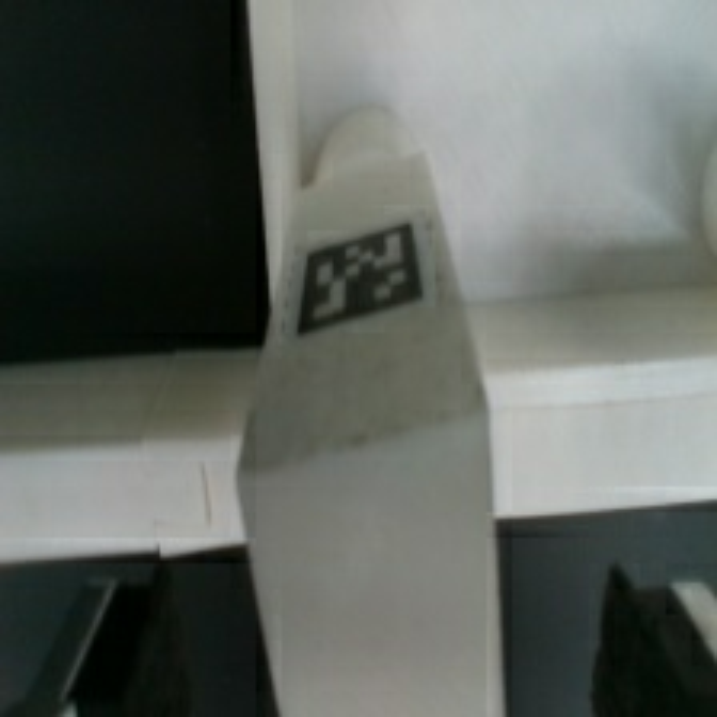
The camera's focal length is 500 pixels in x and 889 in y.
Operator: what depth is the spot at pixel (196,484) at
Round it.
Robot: 6 in
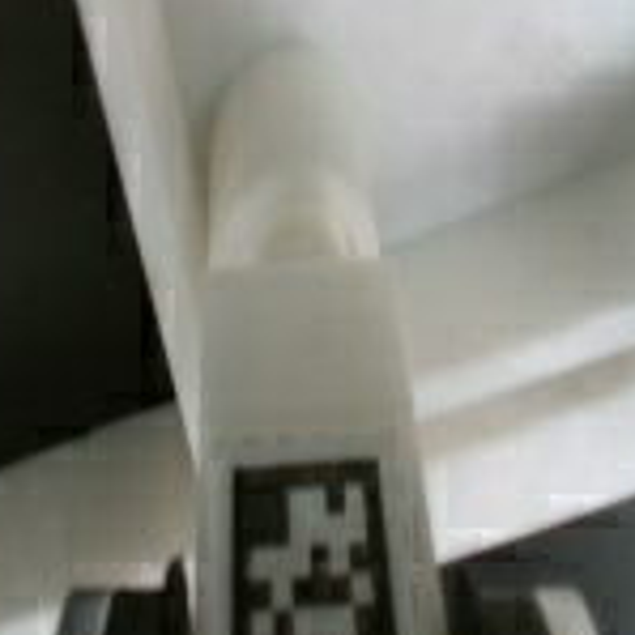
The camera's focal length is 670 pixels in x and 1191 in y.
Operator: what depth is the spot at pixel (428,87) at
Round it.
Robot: 6 in
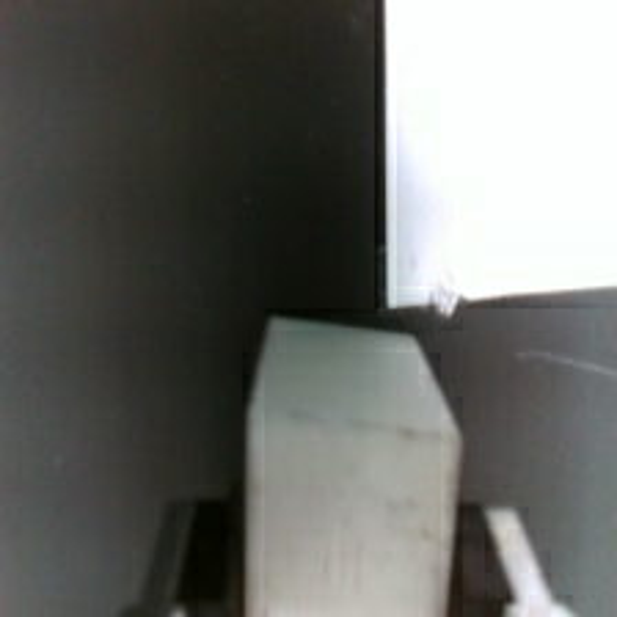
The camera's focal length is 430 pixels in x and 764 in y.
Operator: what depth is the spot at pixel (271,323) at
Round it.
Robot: 4 in
